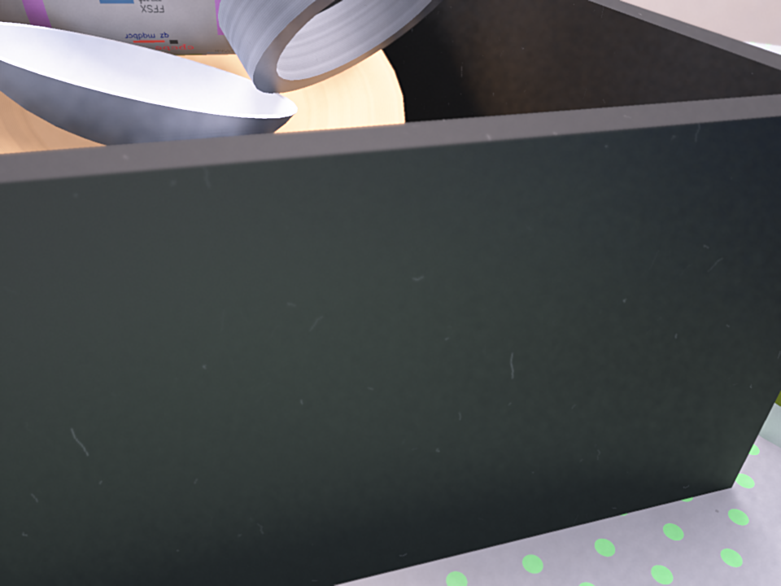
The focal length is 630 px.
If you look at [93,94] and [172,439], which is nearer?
[172,439]

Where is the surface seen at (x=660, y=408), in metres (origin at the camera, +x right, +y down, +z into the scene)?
(0.069, 0.030, 0.162)

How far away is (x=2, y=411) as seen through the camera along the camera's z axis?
4.32 inches

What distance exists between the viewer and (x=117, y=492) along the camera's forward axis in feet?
0.419

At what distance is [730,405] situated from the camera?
170 millimetres

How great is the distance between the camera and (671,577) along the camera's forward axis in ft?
0.561

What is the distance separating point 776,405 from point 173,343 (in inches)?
7.52

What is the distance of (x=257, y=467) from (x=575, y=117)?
0.095 m

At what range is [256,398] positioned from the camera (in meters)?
0.124

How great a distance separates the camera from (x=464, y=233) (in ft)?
0.377

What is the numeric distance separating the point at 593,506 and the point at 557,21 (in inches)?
6.73

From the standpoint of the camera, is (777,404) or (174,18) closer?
(777,404)

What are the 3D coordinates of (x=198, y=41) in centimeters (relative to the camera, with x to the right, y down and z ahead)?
(-8.4, -11.0, 27.8)

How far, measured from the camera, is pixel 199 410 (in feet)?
0.399

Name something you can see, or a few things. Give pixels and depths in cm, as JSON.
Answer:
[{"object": "bowl", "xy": [132, 79], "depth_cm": 26.6}]

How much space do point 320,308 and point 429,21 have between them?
0.299 m

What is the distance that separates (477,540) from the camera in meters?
0.173

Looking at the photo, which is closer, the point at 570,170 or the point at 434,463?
the point at 570,170
